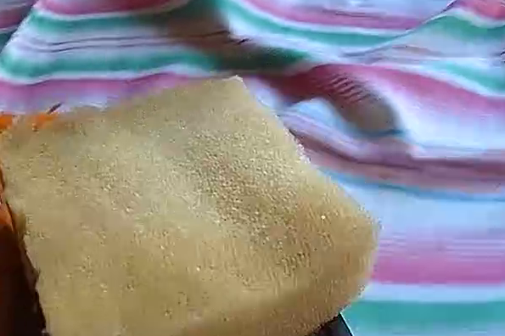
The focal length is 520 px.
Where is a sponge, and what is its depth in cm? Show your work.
Location: (186, 243)
Opposite edges: (39, 301), (355, 202)
Apparent span = √((355 - 39)² + (301 - 202)²) = 331 px
Physical span ≈ 6.3 cm
Distance = focal length · physical span / apparent span = 520 · 6.3 / 331 = 9.9 cm
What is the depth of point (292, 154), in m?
0.114
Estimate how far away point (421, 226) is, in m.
0.167
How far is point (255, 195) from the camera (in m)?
0.105
